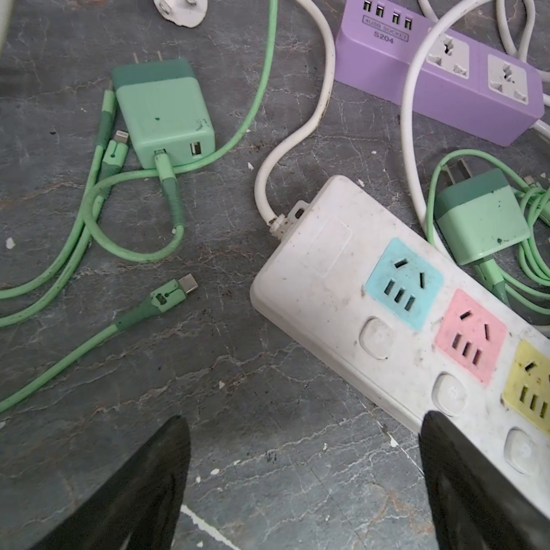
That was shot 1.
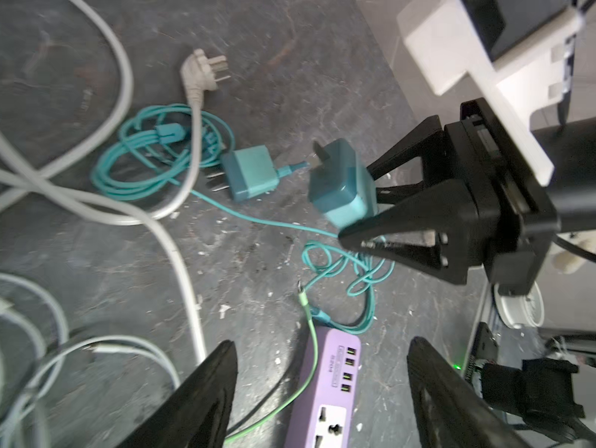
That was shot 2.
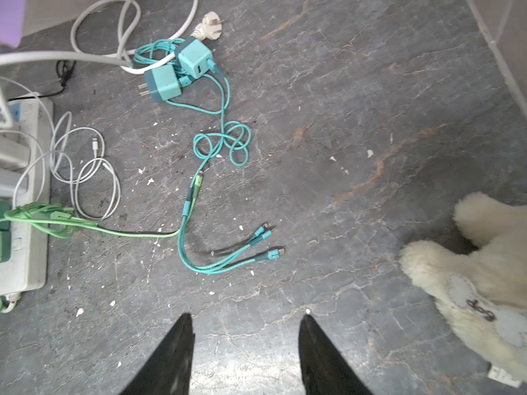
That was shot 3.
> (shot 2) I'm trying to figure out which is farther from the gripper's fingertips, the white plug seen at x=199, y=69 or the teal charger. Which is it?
The white plug
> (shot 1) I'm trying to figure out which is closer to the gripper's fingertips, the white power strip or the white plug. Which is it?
The white power strip
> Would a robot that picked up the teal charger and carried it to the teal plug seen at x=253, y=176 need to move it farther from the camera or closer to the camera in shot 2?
Farther
